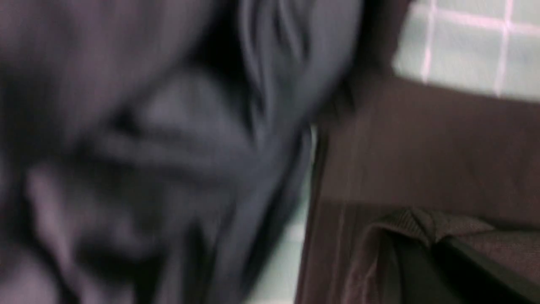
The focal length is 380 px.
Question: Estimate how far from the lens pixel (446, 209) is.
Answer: 21 centimeters

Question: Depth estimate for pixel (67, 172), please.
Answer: 11 centimeters

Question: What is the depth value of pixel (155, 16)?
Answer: 10 centimeters

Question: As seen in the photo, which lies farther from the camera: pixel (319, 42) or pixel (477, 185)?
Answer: pixel (477, 185)

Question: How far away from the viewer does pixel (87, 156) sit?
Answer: 11 centimeters

